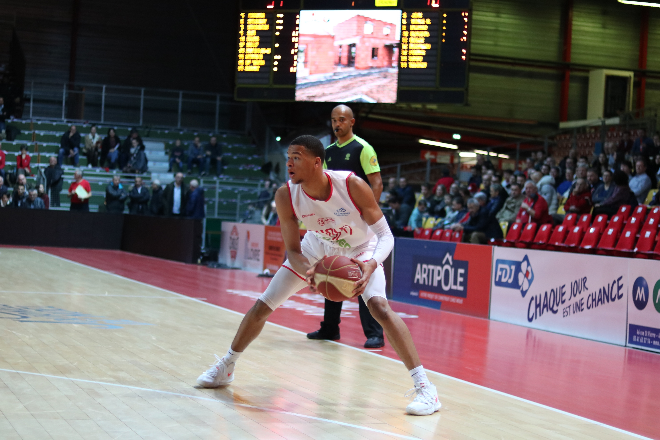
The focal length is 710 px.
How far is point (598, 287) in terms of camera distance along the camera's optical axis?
8578 mm

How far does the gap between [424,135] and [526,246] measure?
41.2ft

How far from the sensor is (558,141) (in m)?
20.5

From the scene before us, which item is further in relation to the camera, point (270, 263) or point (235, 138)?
point (235, 138)

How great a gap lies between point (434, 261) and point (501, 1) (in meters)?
14.4

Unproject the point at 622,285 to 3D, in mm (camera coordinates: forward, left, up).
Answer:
(8297, -3441, -768)

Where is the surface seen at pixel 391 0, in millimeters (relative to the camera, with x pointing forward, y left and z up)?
(13602, -1191, 4235)

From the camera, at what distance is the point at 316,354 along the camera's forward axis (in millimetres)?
6406

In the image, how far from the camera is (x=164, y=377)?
5.09 m

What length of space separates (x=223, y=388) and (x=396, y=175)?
17.2m

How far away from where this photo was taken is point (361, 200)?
4742mm

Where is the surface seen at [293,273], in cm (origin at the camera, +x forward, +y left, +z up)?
(491, 25, -37)

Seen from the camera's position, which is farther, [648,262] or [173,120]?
[173,120]

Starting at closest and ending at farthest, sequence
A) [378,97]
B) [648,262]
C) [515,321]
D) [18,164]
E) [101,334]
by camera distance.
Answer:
[101,334] → [648,262] → [515,321] → [378,97] → [18,164]

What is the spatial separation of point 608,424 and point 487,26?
1992 centimetres

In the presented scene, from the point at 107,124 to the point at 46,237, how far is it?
5669mm

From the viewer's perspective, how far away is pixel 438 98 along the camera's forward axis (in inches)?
527

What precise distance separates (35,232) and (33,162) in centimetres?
287

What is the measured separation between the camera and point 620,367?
6.83 meters

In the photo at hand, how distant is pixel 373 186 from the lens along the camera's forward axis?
6.85 meters

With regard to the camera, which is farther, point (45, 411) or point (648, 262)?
point (648, 262)

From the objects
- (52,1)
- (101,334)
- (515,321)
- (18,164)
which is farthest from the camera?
(52,1)

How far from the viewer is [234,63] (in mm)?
25734
